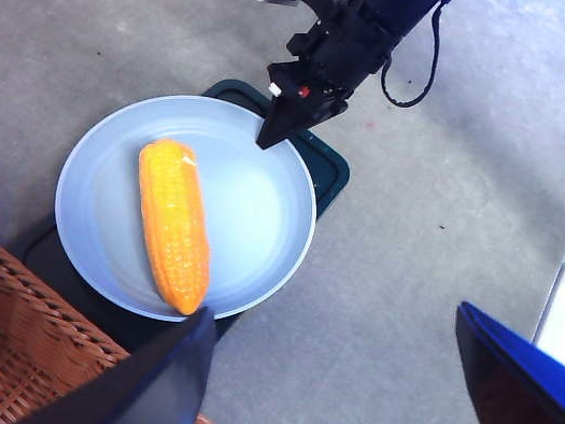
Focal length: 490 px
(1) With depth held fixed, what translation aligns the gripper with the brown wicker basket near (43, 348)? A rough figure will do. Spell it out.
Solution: left by nineteen centimetres and down by thirteen centimetres
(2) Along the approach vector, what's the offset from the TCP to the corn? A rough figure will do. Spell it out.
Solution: twenty-five centimetres
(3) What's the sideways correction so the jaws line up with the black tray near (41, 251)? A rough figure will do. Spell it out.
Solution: left by twenty-three centimetres
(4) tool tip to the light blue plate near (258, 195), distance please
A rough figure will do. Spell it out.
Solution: thirty-four centimetres
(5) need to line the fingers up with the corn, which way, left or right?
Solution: left
